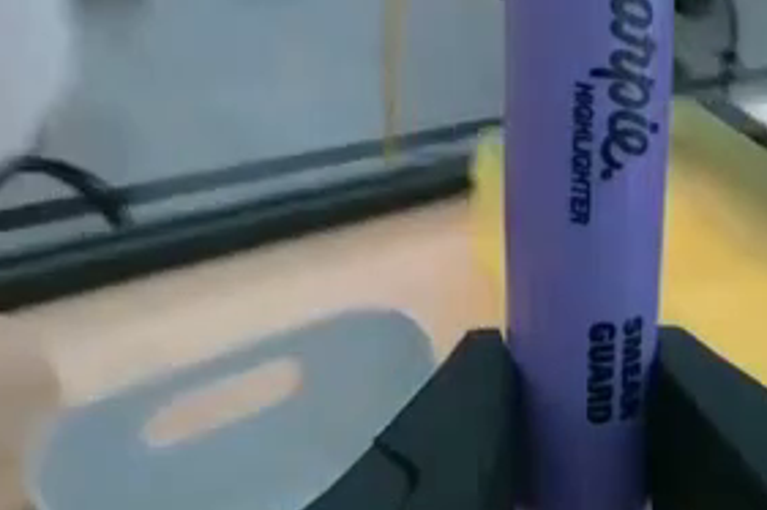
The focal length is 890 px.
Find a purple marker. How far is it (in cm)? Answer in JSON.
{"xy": [582, 64], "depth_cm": 8.3}
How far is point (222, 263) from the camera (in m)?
0.440
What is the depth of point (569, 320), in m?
0.089
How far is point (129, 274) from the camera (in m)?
0.412
